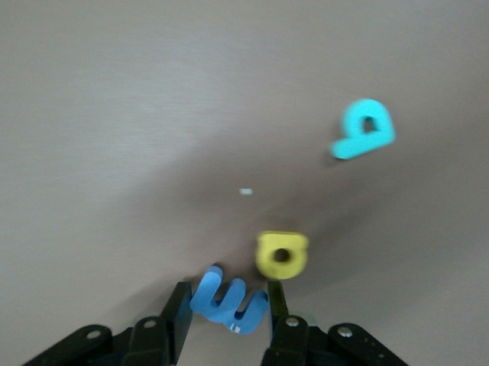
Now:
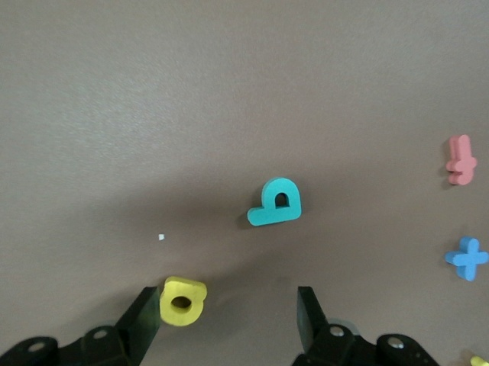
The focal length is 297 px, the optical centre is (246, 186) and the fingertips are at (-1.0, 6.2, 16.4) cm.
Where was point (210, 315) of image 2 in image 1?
[315, 264]
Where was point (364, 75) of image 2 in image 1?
out of view
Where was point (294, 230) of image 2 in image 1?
[393, 155]
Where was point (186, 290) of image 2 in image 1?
[285, 242]
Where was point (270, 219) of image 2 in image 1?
[361, 148]
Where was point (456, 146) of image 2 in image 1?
out of view
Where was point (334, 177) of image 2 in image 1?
[426, 86]
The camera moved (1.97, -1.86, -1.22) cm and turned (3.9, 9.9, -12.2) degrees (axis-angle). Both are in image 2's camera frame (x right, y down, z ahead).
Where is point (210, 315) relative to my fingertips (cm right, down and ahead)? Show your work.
In image 1: (315, 264)
Lens distortion: small
Without the rotation = (315, 264) rotated by (-3.9, -9.9, 12.2) degrees = (244, 292)
Disparity in x = 244 - 210 = 34 px
Pixels from centre = 244 - 246 = -2 px
Depth = (focal length × move right - pixels from centre × move ahead) / disparity = (297 × 1.97 - (-2) × (-1.22)) / 34 = (585.09 - 2.44) / 34 = 582.65 / 34 = 17.1 cm
Right of the camera = (x - centre x) × depth / focal length = (210 - 246) × 17.1 / 297 = -2.1 cm
Down from the camera = (y - centre y) × depth / focal length = (315 - 186) × 17.1 / 297 = 7.4 cm
Offset = (right, down, depth) - fingertips = (-2.1, 7.4, 17.1) - (-1.0, 6.2, 16.4) = (-1.1, 1.2, 0.7) cm
Between the fingers? maybe
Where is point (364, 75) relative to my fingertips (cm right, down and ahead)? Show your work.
In image 1: out of view, so can't triangulate
Estimated depth ≈ 18.6 cm
Right of the camera = (x - centre x) × depth / focal length = (364 - 246) × 18.6 / 297 = 7.4 cm
Down from the camera = (y - centre y) × depth / focal length = (75 - 186) × 18.6 / 297 = -7.0 cm
Offset = (right, down, depth) - fingertips = (7.4, -7.0, 18.6) - (-1.0, 6.2, 16.4) = (8.4, -13.2, 2.2) cm
Between the fingers? no
